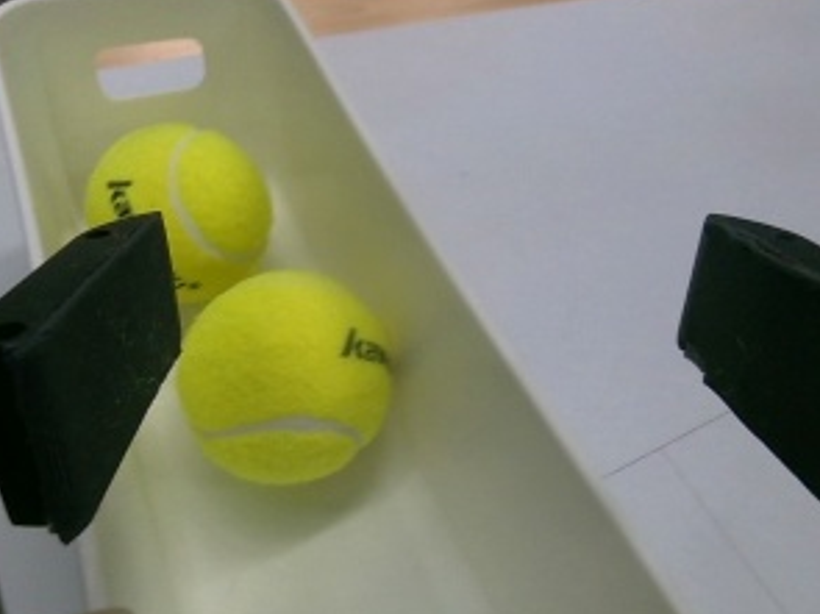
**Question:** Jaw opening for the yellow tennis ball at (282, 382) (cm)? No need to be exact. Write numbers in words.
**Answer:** Six centimetres.

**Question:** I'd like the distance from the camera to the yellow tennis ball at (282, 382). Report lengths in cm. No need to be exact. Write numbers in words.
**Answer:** Seventeen centimetres.

